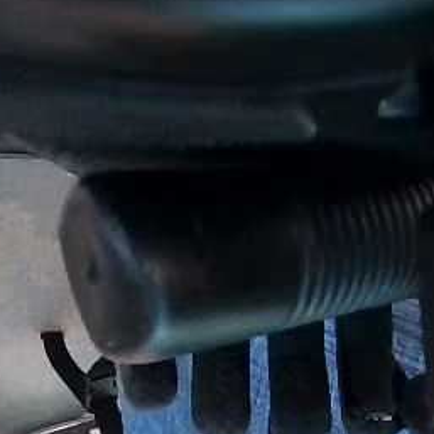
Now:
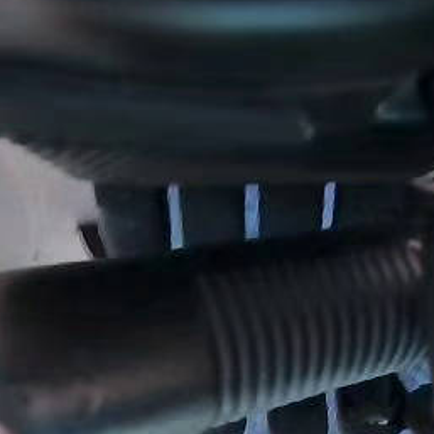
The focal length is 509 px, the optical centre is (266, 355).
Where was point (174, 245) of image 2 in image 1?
hidden
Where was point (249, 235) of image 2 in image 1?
hidden
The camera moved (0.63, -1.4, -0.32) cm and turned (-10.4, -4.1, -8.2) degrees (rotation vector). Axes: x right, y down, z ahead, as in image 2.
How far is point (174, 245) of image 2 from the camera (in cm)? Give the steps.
Same point in image 1: hidden, so can't triangulate
Depth by eye: about 10.6 cm
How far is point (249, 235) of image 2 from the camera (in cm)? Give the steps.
Same point in image 1: hidden, so can't triangulate
Depth by eye: about 10.6 cm
